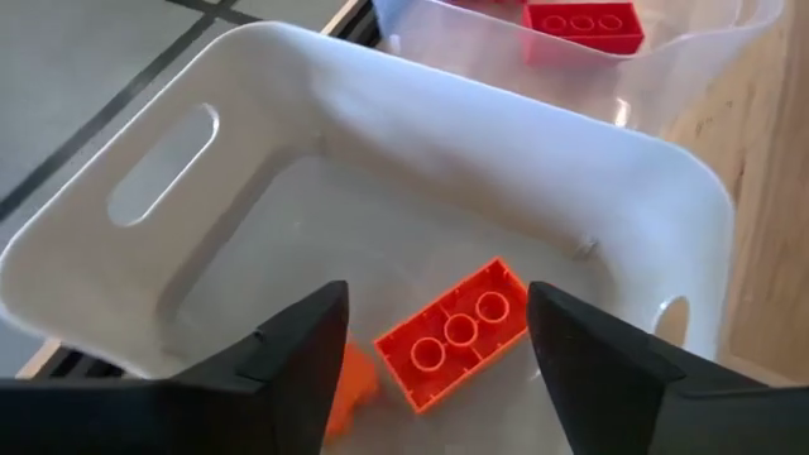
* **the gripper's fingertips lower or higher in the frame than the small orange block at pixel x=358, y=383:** higher
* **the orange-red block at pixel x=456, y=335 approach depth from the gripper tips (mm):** 43
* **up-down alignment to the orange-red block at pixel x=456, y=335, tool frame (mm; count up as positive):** -40
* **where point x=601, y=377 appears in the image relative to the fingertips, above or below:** below
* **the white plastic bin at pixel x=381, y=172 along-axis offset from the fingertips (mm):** 119
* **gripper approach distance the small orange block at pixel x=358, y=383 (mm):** 40
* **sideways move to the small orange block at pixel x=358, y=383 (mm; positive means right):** -30
